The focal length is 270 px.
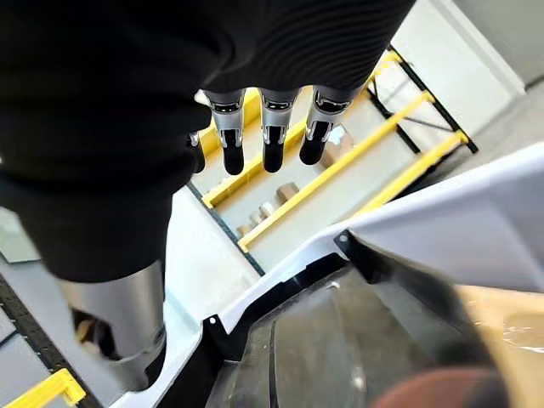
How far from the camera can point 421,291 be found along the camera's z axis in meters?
0.07

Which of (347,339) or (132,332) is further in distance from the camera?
(347,339)

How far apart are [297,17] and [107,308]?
0.275 feet

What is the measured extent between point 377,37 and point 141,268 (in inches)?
3.39

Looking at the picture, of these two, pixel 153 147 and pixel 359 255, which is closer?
pixel 153 147

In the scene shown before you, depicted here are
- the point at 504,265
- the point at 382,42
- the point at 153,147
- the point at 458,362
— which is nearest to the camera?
the point at 153,147

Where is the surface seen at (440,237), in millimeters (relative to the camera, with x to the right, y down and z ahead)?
(117, 13, 174)

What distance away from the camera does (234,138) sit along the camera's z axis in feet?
0.60

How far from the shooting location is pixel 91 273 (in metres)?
0.06

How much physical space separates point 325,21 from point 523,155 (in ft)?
0.45

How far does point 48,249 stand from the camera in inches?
2.29

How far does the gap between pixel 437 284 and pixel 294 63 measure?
0.224 feet

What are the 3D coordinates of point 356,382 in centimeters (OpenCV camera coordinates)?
(3.4, 5.7, 9.3)

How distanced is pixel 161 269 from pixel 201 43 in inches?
2.19

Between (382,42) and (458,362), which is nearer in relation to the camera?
(382,42)

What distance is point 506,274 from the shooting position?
0.15 meters

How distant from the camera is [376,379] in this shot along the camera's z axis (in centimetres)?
8.9

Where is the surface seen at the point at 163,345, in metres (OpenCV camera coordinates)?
(-0.032, 0.043, 0.090)

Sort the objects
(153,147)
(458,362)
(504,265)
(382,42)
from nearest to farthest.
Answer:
(153,147) < (382,42) < (458,362) < (504,265)

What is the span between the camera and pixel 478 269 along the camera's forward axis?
0.532ft

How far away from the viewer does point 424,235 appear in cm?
18.2

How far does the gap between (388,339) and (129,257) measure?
0.09 meters

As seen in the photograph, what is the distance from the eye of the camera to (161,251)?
71 mm
